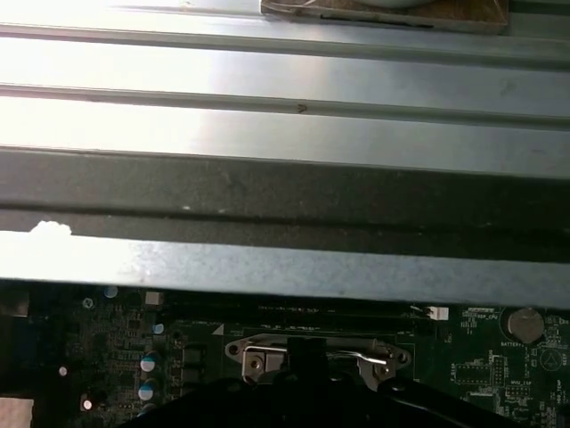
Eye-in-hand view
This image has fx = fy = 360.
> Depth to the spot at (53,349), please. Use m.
0.192
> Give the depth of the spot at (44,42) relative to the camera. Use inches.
9.0
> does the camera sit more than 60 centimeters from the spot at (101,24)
no
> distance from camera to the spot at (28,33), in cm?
22.8
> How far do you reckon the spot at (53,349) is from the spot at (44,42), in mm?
193
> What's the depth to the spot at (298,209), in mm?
49
